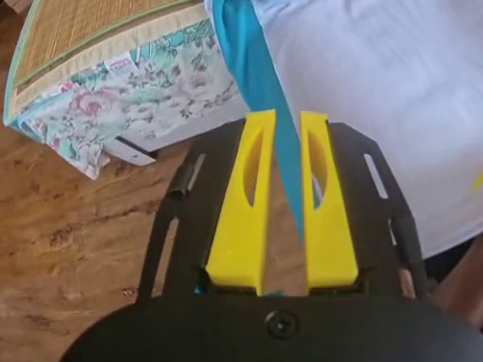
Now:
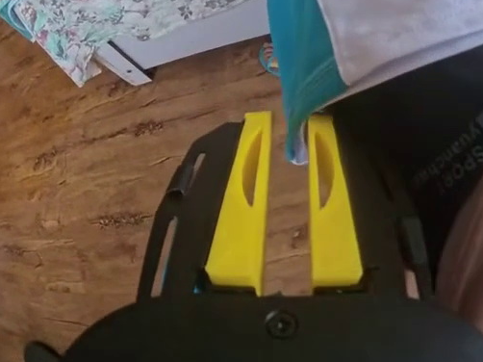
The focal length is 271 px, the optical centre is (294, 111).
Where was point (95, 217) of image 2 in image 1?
[118, 289]
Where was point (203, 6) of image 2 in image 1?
[201, 107]
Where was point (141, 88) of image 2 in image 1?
[147, 167]
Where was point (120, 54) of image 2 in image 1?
[126, 144]
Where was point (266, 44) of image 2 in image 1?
hidden
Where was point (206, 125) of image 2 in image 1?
hidden
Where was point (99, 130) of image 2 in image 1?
[111, 209]
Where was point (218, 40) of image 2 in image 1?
[216, 124]
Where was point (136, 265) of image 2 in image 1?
hidden
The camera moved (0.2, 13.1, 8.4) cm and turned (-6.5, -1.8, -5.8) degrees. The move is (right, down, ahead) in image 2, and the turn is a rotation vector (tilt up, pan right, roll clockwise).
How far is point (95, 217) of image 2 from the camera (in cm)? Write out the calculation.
Same point in image 1: (118, 289)
Lens distortion: too large to triangulate
Depth ≈ 72.3 cm
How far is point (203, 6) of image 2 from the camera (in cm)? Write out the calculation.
Same point in image 1: (201, 107)
Lens distortion: too large to triangulate
Depth ≈ 56.3 cm
